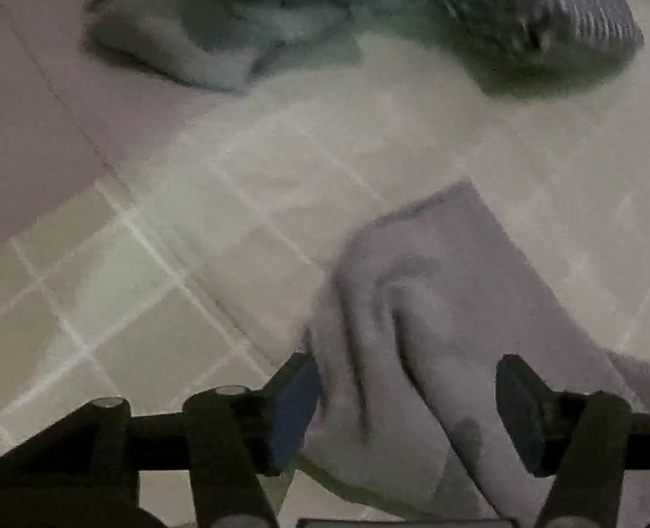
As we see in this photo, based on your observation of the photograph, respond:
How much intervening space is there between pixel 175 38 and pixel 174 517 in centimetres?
20.6

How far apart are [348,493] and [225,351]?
0.217 ft

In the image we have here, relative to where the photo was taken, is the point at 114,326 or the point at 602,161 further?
the point at 602,161

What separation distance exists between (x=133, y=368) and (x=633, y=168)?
0.267 m

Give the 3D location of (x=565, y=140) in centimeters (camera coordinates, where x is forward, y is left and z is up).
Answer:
(27.6, -12.7, 6.6)

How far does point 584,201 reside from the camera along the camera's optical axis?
10.10 inches

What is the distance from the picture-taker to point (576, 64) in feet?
0.928

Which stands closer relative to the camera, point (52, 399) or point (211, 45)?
point (52, 399)

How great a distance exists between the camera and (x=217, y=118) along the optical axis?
0.829ft

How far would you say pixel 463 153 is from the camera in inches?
10.26

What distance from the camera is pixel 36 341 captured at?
7.57 inches

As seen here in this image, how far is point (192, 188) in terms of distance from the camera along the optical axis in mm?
233

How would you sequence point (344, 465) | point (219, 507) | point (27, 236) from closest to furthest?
point (219, 507) → point (344, 465) → point (27, 236)

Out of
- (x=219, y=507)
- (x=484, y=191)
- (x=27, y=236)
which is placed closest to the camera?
(x=219, y=507)

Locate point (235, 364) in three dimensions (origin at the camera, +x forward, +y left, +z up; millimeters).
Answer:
(199, 33, -36)

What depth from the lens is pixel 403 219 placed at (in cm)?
23.3

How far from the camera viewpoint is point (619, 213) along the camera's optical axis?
10.12 inches

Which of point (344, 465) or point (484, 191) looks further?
point (484, 191)

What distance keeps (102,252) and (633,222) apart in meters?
0.248

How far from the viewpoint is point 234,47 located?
25.7 cm

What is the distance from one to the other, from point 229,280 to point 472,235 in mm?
102

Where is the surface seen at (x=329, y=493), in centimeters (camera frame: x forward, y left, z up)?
(17.9, 0.0, -7.7)

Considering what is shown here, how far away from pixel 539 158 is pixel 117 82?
0.215 m
